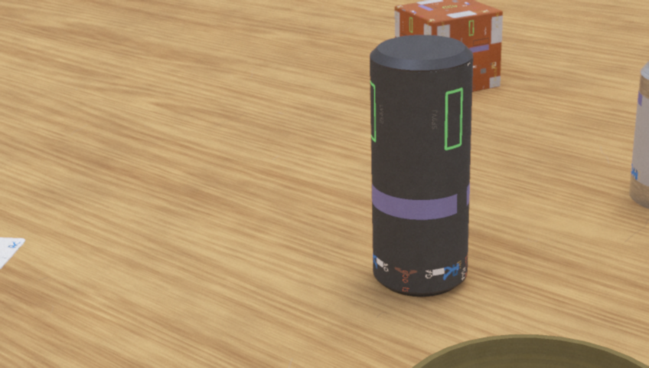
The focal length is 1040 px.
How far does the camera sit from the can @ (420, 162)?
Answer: 53.2 cm
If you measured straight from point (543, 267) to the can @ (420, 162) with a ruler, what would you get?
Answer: 11.4 cm
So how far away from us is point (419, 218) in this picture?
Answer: 54.5 cm
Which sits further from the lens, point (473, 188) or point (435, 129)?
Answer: point (473, 188)
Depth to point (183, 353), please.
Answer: 52.5 cm
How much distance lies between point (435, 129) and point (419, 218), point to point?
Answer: 5.0 cm
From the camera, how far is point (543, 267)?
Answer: 59.4 cm
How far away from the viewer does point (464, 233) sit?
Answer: 56.2 cm
